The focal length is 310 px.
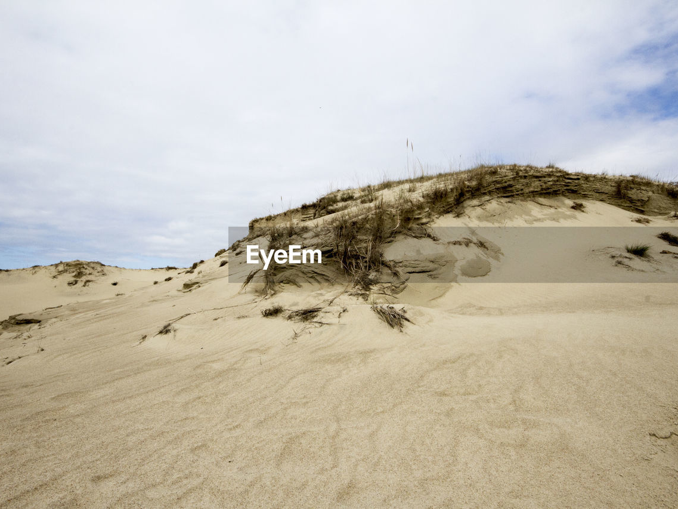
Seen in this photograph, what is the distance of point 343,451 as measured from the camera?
83.2 inches

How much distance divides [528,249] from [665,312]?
3893mm

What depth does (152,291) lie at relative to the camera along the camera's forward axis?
1040 centimetres

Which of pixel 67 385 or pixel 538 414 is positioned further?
pixel 67 385

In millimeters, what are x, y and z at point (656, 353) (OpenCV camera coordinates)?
(3196, 996, 3099)

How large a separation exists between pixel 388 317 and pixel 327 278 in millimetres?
2562

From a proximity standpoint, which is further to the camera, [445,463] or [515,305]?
[515,305]

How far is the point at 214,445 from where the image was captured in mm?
2201

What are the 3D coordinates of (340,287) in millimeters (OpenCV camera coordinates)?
(41, 695, 6480)

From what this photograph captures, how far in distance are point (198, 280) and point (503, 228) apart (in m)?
9.16

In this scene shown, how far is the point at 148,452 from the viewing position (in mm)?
2124

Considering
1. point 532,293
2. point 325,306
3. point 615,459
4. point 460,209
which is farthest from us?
point 460,209

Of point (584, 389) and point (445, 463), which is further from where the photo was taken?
point (584, 389)

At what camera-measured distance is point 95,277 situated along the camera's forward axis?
1646 centimetres

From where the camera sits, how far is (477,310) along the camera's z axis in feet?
19.0

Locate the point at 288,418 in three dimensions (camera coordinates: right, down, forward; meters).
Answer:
(-0.40, 1.32, 2.54)

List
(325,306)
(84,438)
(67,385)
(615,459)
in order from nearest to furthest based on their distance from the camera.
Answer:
(615,459) → (84,438) → (67,385) → (325,306)

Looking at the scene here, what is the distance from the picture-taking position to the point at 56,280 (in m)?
15.7

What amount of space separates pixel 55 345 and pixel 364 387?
581 cm

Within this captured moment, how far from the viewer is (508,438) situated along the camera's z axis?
214cm

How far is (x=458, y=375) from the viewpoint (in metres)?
3.06

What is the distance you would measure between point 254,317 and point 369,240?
3239mm

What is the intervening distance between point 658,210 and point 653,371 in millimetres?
10826
